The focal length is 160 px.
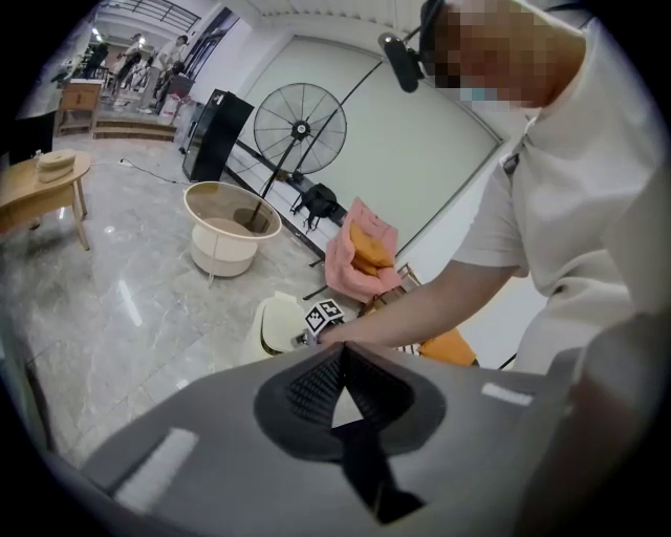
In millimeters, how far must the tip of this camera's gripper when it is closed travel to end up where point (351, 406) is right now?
1128

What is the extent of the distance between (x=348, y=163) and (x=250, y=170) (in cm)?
139.0

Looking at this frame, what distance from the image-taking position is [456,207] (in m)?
1.382

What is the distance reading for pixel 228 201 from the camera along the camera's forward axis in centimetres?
98.7

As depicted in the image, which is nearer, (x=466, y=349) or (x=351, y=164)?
(x=466, y=349)

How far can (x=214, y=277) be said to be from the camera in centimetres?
89.3

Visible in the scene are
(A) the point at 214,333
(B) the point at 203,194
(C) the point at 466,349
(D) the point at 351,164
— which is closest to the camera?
(A) the point at 214,333

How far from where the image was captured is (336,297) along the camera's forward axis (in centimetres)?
159.2

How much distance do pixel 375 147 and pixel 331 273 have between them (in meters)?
1.566

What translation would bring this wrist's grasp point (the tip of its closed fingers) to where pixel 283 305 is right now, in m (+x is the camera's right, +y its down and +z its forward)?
(-0.241, 0.116, 0.535)

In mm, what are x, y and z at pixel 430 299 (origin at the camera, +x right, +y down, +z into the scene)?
(184, 67, 287)

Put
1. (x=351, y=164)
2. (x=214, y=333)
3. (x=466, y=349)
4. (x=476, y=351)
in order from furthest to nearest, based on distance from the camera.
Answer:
(x=351, y=164)
(x=476, y=351)
(x=466, y=349)
(x=214, y=333)

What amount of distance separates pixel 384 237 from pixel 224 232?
1463 mm

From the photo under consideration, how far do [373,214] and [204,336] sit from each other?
1.672 metres

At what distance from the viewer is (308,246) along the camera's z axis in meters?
1.976

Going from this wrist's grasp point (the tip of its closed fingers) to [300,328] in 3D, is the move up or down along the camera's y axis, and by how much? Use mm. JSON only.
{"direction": "down", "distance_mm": 202}

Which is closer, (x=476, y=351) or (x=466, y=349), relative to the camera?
(x=466, y=349)

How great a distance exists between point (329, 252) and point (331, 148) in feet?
2.935

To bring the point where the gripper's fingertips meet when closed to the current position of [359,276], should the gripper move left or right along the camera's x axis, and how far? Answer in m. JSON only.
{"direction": "right", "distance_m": 0.162}

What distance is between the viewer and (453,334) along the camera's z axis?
1047mm

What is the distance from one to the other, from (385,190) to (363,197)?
276 millimetres

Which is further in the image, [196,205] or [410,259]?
[410,259]

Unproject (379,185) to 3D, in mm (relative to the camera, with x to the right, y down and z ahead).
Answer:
(481, -960, 1718)

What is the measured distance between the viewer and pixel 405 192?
1.662m

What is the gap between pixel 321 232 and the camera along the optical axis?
6.093ft

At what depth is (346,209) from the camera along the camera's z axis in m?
1.921

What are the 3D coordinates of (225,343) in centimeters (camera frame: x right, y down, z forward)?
(-59.7, 41.2, 68.8)
